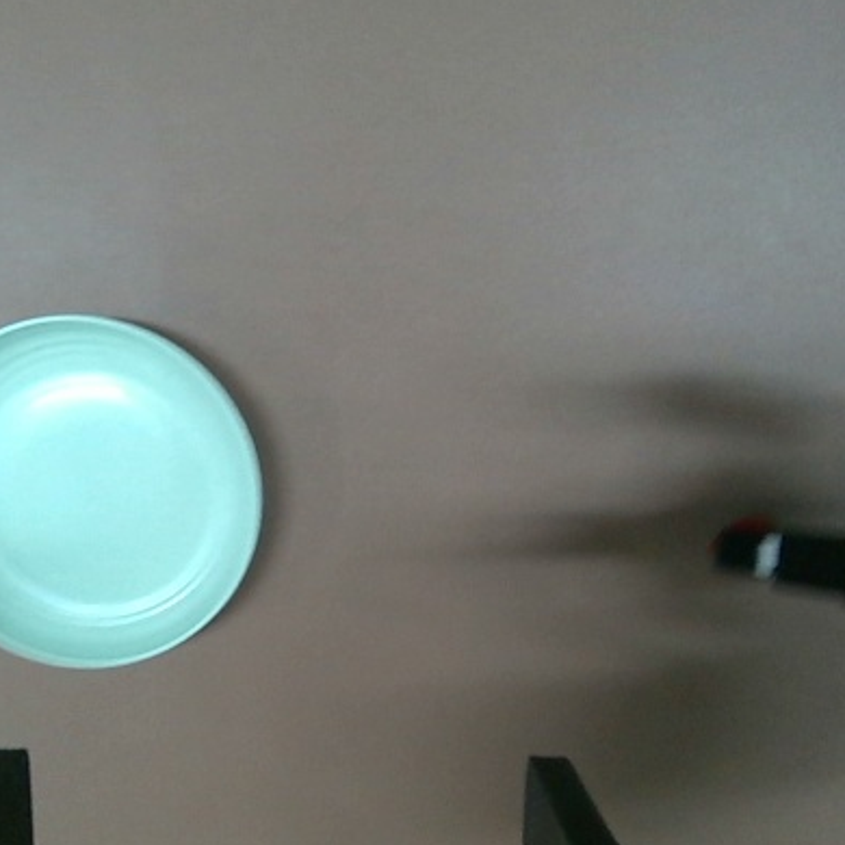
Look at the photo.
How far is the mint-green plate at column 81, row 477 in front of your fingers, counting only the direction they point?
32 centimeters
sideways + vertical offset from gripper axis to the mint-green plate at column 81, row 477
left by 13 centimeters, up by 4 centimeters
